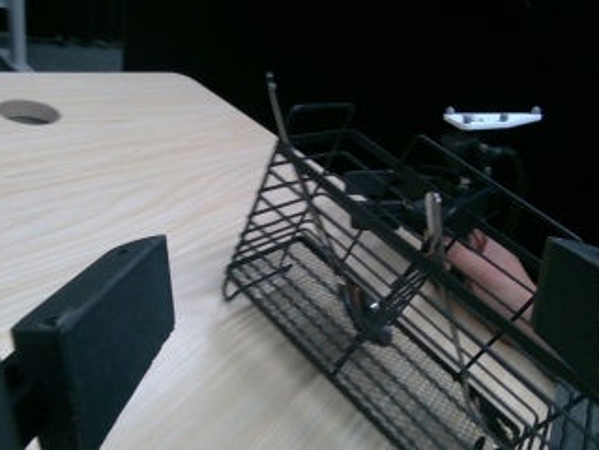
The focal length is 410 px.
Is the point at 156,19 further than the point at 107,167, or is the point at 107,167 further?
the point at 156,19

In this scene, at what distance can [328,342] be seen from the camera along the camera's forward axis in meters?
0.286

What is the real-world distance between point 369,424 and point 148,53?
1553mm

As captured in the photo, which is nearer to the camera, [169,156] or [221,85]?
[169,156]

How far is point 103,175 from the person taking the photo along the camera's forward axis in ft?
1.173

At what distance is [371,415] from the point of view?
0.242 m

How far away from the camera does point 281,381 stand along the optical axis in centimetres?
25.3

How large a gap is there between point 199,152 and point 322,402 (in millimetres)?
295

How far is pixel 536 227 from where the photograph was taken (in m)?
1.059

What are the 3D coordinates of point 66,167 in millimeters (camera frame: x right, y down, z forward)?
(-195, -48, 348)

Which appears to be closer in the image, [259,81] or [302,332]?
[302,332]

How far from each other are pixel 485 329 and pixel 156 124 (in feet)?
1.310

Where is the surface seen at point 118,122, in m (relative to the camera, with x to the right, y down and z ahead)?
(-0.190, -0.108, 0.436)

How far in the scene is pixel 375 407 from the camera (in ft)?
0.818

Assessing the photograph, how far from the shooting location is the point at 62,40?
7.136ft

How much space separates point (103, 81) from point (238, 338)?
396 millimetres

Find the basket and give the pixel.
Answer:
(294, 225)

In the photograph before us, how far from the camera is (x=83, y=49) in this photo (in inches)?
87.62

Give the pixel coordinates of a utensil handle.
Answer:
[433, 220]
